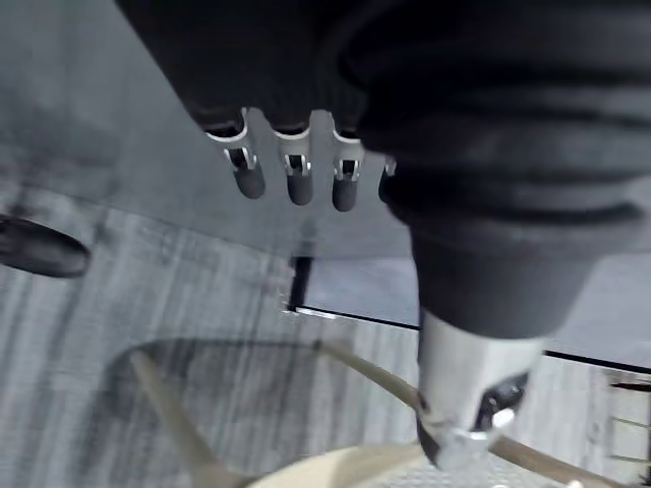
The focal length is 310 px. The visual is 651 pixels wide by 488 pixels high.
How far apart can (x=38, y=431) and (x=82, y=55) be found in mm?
606

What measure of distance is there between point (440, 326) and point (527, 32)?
0.265ft

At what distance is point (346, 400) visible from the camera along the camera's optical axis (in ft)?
2.925

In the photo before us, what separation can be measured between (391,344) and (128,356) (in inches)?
29.13

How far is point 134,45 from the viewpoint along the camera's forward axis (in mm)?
123

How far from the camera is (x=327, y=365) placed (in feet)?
2.797

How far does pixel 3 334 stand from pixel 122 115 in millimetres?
487

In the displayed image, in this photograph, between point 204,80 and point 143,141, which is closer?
point 204,80

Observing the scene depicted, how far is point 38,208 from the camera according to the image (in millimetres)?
468

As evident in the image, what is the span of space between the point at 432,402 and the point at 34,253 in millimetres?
589

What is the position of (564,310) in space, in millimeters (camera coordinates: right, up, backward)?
(63, -16, -84)

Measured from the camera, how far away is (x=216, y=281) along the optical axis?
2.161ft

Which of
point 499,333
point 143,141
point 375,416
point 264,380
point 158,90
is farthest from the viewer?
point 375,416

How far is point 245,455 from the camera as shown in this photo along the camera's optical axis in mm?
705

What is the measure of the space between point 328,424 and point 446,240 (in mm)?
917

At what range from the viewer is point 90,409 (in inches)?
20.21

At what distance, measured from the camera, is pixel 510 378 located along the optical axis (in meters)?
0.106

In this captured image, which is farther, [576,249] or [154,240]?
[154,240]

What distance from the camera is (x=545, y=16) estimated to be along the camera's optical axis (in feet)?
0.126

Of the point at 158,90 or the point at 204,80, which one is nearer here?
the point at 204,80

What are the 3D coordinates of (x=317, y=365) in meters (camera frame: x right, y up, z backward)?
(-0.042, -0.306, -0.836)

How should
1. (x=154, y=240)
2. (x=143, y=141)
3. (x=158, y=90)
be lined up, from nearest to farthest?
(x=158, y=90), (x=143, y=141), (x=154, y=240)

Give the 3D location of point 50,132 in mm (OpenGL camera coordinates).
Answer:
(-210, 90, -226)
